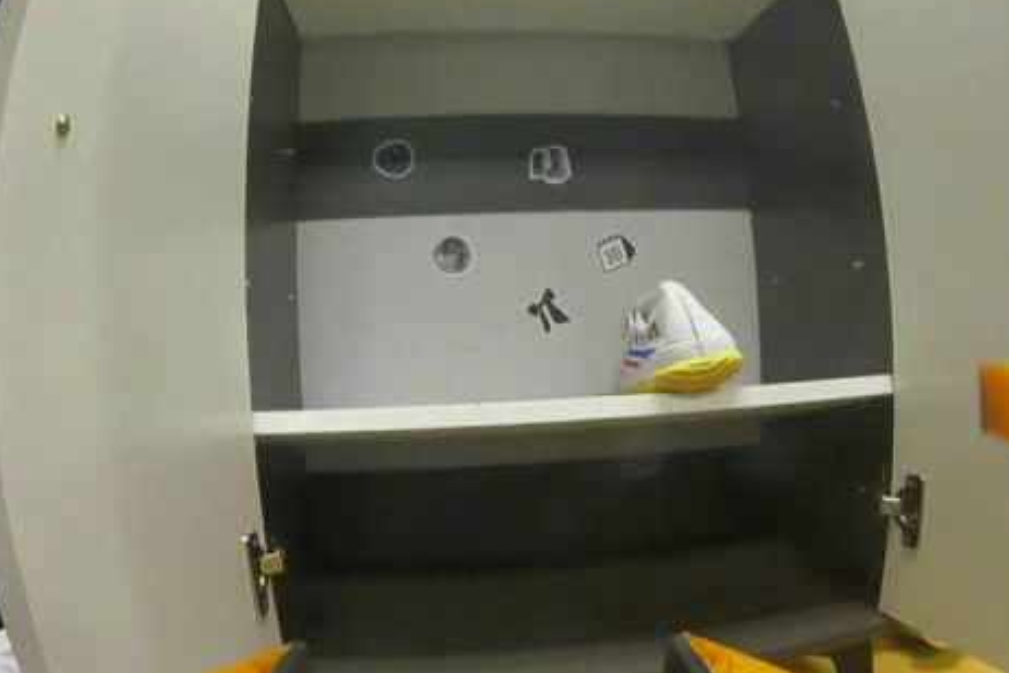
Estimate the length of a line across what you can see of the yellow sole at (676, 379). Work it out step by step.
True span ≈ 7.4 cm
Opposite edges: (632, 391), (744, 363)
Span in pixels = √((744 - 632)² + (391 - 363)²) = 115 px
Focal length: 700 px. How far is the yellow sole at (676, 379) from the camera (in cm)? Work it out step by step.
Depth = focal length × true span / span in pixels = 700 × 7.4 / 115 = 45.0 cm
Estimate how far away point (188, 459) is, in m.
0.30
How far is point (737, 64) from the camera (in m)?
0.68
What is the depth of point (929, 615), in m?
0.38
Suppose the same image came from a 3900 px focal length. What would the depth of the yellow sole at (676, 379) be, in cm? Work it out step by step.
Depth = focal length × true span / span in pixels = 3900 × 7.4 / 115 = 251.0 cm
